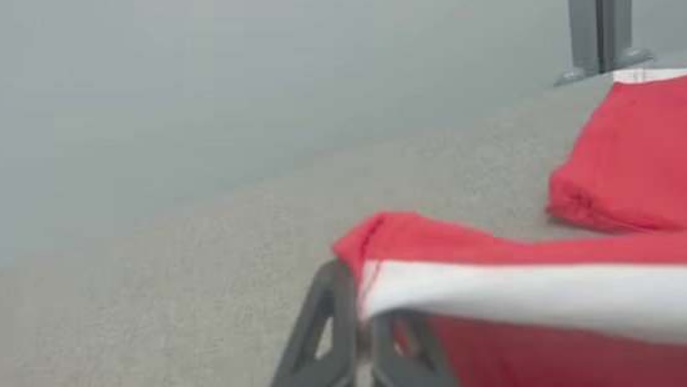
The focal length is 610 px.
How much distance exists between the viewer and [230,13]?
1.993 ft

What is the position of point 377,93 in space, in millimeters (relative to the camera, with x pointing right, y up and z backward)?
(39, 106, -664)

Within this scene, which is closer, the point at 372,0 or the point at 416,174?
the point at 416,174

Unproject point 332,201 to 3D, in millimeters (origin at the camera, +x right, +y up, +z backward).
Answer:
(-5, -5, -339)

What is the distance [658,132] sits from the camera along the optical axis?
28.4cm

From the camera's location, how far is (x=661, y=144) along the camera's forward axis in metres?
0.27

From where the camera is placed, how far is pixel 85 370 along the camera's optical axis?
0.28 meters

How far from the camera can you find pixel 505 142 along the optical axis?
0.34 meters

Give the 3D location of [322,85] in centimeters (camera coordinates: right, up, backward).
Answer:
(-1.9, 11.2, -65.3)

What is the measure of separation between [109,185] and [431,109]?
0.36 metres

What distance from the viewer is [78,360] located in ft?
0.94

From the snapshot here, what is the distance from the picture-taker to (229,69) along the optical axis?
63.6 cm

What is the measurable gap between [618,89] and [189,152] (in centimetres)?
46.8

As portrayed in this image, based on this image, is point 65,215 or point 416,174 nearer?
point 416,174

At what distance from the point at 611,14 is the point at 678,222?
1.666ft

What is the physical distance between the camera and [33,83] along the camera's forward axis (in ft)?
2.05

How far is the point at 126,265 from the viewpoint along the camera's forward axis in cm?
35.4

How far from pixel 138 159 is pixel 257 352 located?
475 mm

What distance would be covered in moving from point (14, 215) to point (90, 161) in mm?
114

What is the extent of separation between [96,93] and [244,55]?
152 millimetres
